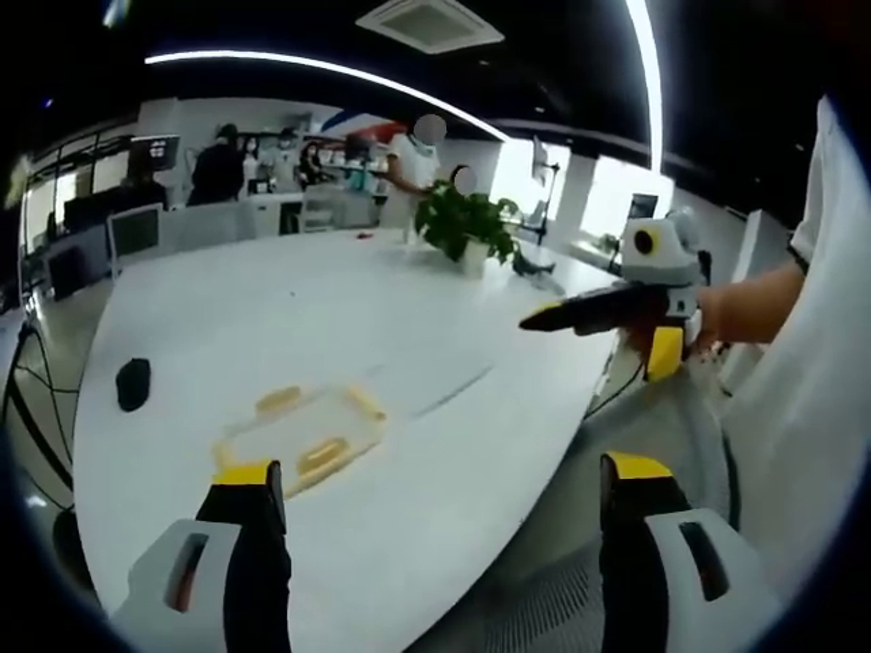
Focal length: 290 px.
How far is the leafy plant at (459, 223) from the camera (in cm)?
93.5
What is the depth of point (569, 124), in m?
4.033
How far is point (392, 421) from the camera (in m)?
0.335
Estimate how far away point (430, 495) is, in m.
0.252
